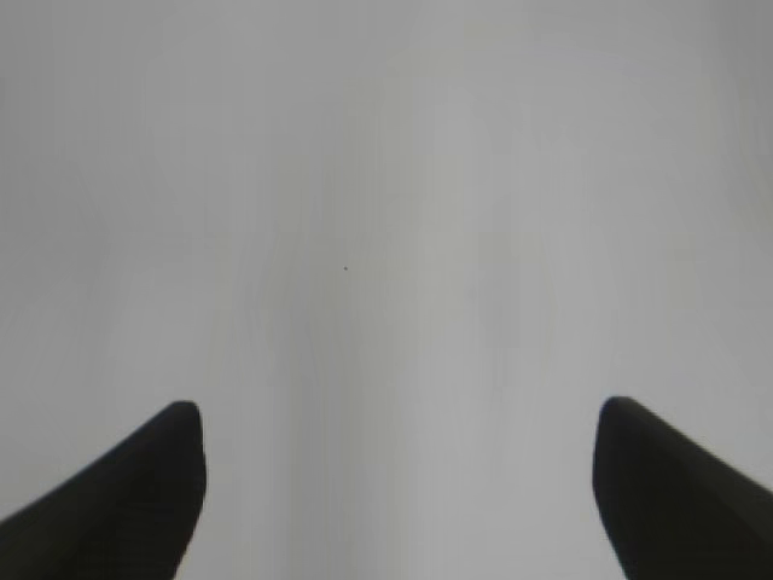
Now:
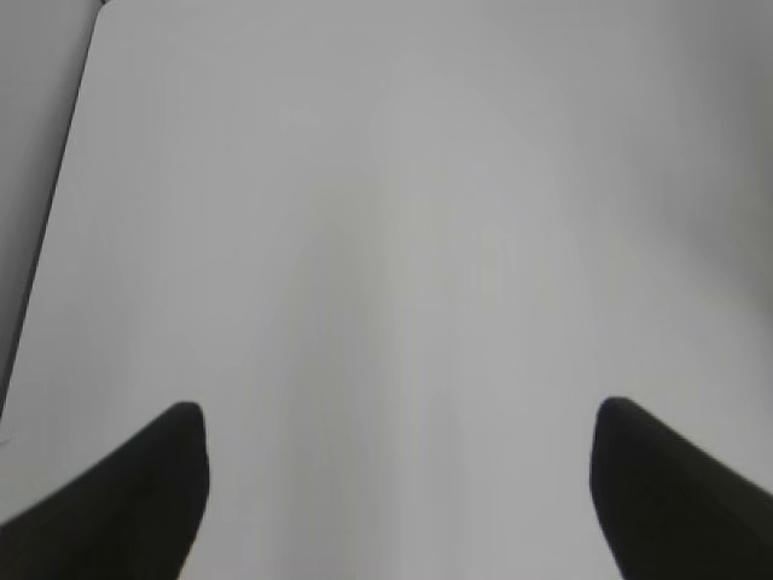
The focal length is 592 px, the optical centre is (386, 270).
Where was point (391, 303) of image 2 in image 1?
[360, 310]
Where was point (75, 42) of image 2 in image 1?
out of view
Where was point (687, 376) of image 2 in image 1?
[764, 413]
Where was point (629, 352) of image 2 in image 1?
[687, 379]
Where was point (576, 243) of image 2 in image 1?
[625, 214]
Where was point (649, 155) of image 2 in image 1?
[751, 61]
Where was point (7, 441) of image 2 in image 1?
out of view
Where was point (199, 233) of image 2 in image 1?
[91, 208]
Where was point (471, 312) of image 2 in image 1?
[469, 321]
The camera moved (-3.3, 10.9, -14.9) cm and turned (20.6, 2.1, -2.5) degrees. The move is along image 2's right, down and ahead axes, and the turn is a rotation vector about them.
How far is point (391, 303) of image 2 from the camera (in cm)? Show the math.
Same point in image 1: (360, 310)
Lens distortion: small
Corrected for the turn = (360, 310) rotated by (-20.6, -2.1, 2.5) degrees = (328, 538)
Shift in y = 538 - 303 = 235 px
Pixels from centre = 538 - 270 = 268 px
Depth = (focal length * move down - pixels from centre * move ahead) / shift = (592 * 10.9 - 268 * (-14.9)) / 235 = (6452.8 - (-3993.2)) / 235 = 10446 / 235 = 44.5 cm
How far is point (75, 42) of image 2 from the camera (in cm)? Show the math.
Same point in image 1: out of view, so can't triangulate
Depth by eye ~ 55.5 cm
